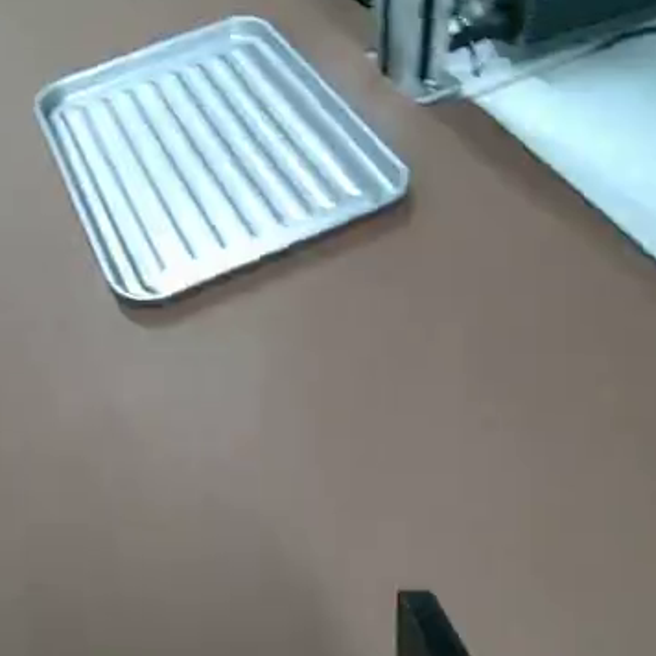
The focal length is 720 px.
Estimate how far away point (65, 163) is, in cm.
50.4
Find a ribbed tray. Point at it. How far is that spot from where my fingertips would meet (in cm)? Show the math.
Where the fingertips would meet: at (193, 595), depth ~ 15.6 cm
Ribbed tray: at (207, 153), depth ~ 49.7 cm
Ahead = object depth - fingertip depth = 49.7 - 15.6 = 34.1 cm
Right of the fingertips ~ -0.9 cm
Down from the fingertips ~ -18.8 cm
Straight-line distance = sqrt(ahead**2 + right**2 + down**2) = sqrt(34.1**2 + (-0.9)**2 + (-18.8)**2) = 38.9 cm
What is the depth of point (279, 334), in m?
0.399
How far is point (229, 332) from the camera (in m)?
0.405
